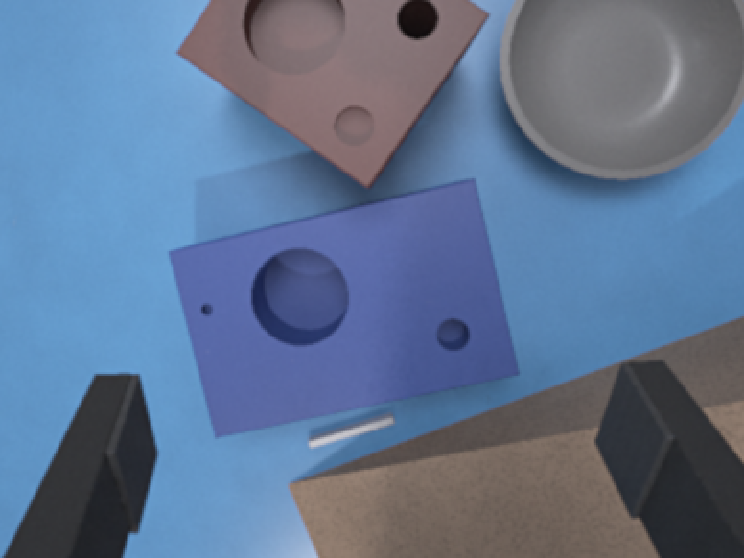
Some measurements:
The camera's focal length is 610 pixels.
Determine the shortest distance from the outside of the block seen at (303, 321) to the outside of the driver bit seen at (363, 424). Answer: 1.4 cm.
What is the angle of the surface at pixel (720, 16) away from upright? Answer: 32°.
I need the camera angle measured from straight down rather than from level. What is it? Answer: 8°.
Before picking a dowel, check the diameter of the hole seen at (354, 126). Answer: 1.1 cm.
